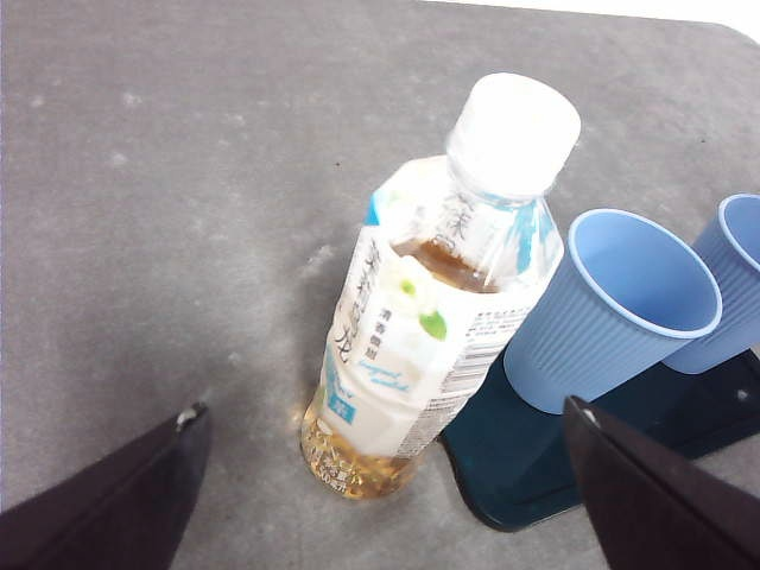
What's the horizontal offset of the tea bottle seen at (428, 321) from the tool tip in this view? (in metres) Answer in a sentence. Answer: The lateral offset of the tea bottle seen at (428, 321) from the gripper fingertips is 0.011 metres right.
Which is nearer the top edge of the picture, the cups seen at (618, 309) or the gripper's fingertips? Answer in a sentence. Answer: The cups seen at (618, 309) is nearer the top of the picture than the gripper's fingertips.
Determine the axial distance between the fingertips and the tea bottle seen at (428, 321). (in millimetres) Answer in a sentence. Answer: Counting only the direction the gripper points, the tea bottle seen at (428, 321) is ahead of the jaw tips by 43 millimetres.
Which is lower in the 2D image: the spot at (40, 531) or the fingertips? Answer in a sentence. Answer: The spot at (40, 531) is lower in the 2D image.
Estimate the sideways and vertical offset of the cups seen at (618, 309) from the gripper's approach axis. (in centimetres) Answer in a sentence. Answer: To line the gripper up with the cups seen at (618, 309) in its own frame, it should move 10.3 centimetres right and 2.5 centimetres down.
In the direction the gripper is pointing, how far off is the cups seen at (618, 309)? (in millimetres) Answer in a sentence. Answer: In the pointing direction, the distance still to close between the jaws and the cups seen at (618, 309) is 123 millimetres.
